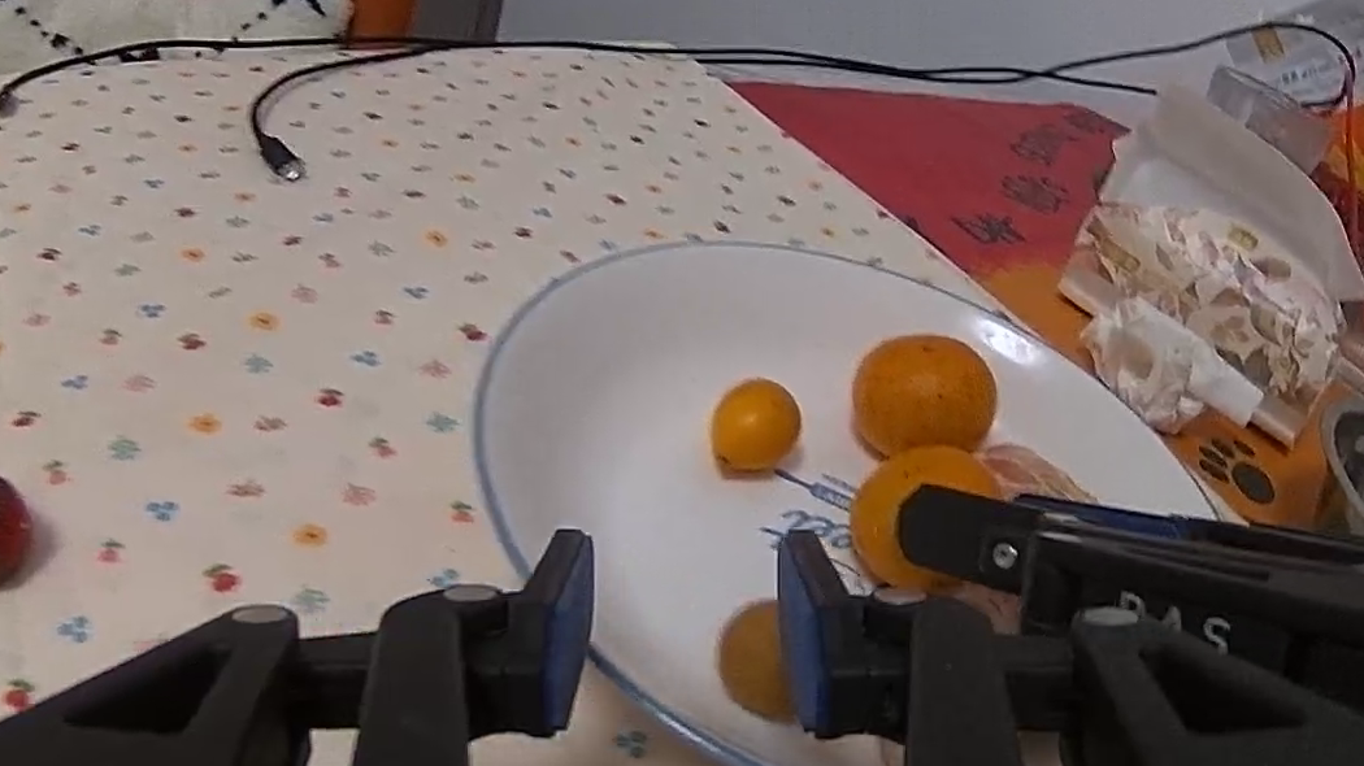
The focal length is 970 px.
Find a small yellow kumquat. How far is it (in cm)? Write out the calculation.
Location: (756, 426)
Opposite edges: (756, 379), (756, 475)
Apparent span = 475 - 379 = 96 px
Physical span ≈ 2.6 cm
Distance = focal length · physical span / apparent span = 970 · 2.6 / 96 = 26.3 cm
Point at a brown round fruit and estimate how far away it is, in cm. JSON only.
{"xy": [750, 660], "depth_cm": 19.7}
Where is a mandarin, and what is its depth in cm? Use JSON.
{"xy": [925, 396], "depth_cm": 27.1}
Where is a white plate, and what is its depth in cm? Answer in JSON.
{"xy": [598, 394], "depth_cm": 25.7}
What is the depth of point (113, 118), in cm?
36.1
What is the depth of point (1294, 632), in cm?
11.1
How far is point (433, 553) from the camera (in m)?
0.221
